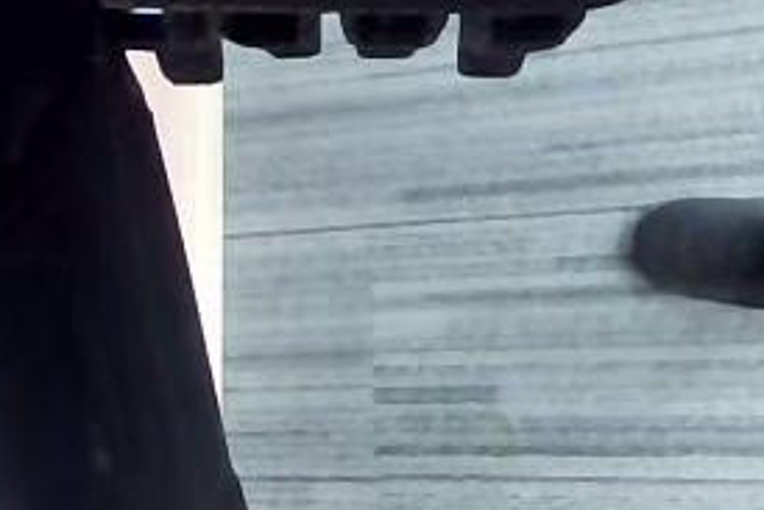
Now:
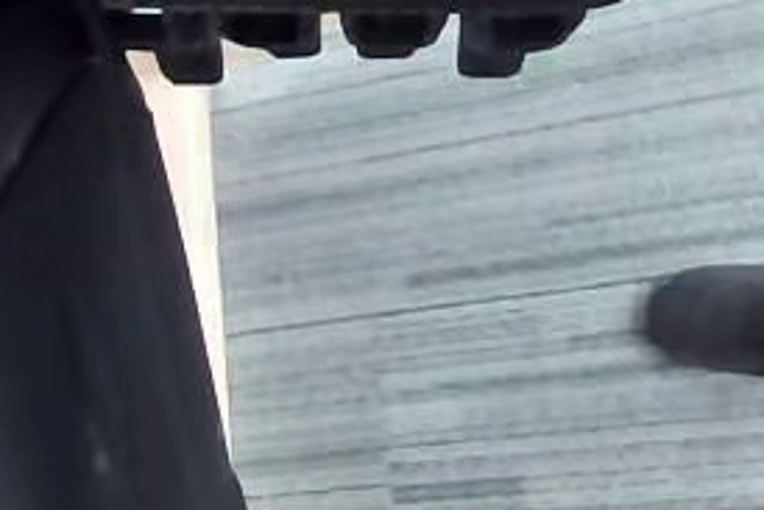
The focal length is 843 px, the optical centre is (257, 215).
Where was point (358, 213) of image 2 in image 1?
[362, 128]
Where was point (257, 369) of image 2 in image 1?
[253, 271]
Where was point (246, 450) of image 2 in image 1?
[236, 347]
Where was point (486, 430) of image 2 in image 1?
[468, 341]
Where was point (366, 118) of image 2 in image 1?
hidden
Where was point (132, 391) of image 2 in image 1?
on the gripper
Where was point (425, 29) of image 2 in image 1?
on the gripper
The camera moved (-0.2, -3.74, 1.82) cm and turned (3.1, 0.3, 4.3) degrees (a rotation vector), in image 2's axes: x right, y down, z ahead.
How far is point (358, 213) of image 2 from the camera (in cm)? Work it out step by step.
Same point in image 1: (362, 128)
Lens distortion: small
Corrected for the turn = (362, 128) rotated by (-3.1, -0.3, -4.3) degrees = (352, 166)
Disparity in y = 166 - 213 = -47 px
Pixels from centre = 166 - 215 = -49 px
Depth = (focal length × move down - pixels from centre × move ahead) / disparity = (843 × (-3.74) - (-49) × 1.82) / (-47) = (-3152.82 - (-89.18)) / (-47) = -3063.64 / (-47) = 65.2 cm
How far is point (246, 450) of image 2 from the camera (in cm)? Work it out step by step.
Same point in image 1: (236, 347)
Lens distortion: small
Corrected for the turn = (236, 347) rotated by (-3.1, -0.3, -4.3) degrees = (243, 396)
Disparity in y = 396 - 450 = -54 px
Pixels from centre = 396 - 215 = 181 px
Depth = (focal length × move down - pixels from centre × move ahead) / disparity = (843 × (-3.74) - 181 × 1.82) / (-54) = (-3152.82 - 329.42) / (-54) = -3482.24 / (-54) = 64.5 cm
